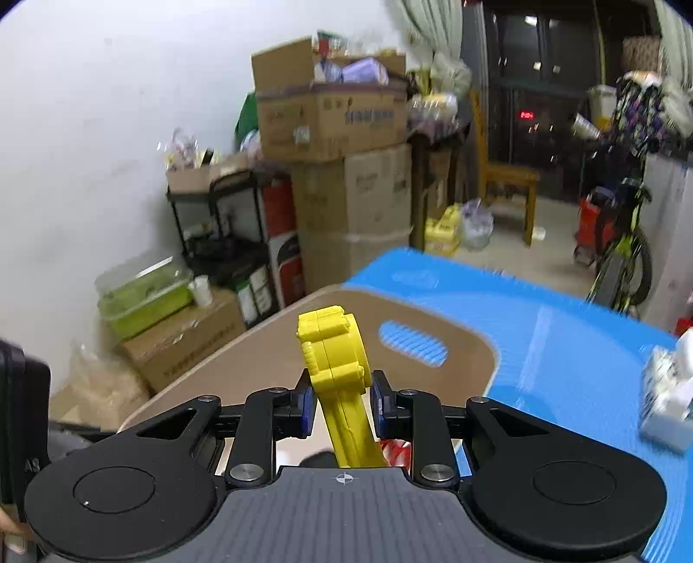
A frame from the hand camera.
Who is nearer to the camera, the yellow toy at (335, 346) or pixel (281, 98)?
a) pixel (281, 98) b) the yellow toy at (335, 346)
b
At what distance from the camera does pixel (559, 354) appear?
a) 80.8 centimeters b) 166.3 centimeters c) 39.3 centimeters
c
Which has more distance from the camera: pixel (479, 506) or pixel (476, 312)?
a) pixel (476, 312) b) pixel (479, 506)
a
